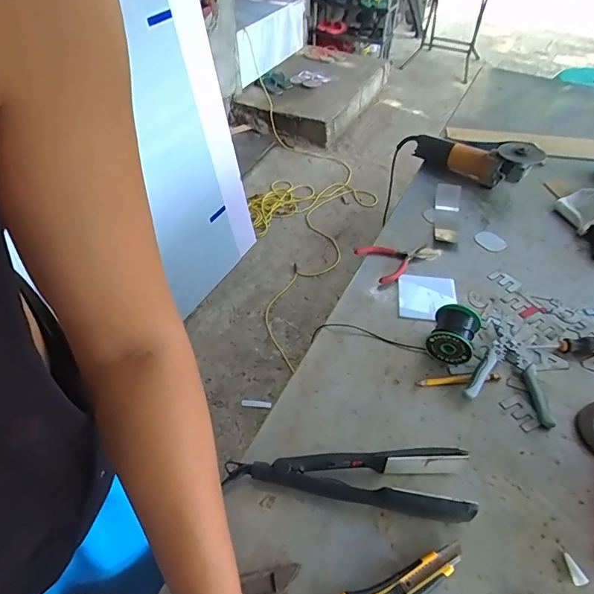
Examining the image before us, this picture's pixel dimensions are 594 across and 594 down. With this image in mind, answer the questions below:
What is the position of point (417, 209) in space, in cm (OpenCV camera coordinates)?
(27.0, -19.5, 98.5)

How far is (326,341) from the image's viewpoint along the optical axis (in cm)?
72.5

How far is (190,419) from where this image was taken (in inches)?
13.30

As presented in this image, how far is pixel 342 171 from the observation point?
2405mm

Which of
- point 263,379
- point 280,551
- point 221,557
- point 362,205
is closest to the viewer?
point 221,557

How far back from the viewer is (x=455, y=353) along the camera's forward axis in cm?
68.0

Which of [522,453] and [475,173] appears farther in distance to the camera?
[475,173]

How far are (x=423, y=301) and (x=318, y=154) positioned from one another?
5.929ft

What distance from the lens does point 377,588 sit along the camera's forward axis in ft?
1.55

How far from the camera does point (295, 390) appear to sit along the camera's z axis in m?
0.66

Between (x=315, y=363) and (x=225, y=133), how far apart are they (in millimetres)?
1256

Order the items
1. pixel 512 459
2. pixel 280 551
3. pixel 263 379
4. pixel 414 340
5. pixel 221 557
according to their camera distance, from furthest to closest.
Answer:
pixel 263 379, pixel 414 340, pixel 512 459, pixel 280 551, pixel 221 557

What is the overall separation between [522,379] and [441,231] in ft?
1.07

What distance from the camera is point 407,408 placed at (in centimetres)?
65.1

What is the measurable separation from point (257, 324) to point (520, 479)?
1236mm

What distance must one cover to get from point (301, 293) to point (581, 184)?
3.482 ft

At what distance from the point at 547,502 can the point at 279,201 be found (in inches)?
73.29

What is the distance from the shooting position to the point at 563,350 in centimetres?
72.3

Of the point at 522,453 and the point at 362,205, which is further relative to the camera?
the point at 362,205

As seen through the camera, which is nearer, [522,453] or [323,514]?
[323,514]

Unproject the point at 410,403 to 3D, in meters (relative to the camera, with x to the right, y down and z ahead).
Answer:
(0.171, 0.162, 0.657)

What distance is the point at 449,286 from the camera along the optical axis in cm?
82.1

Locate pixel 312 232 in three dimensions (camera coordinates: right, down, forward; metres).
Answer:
(0.073, -0.311, 2.114)
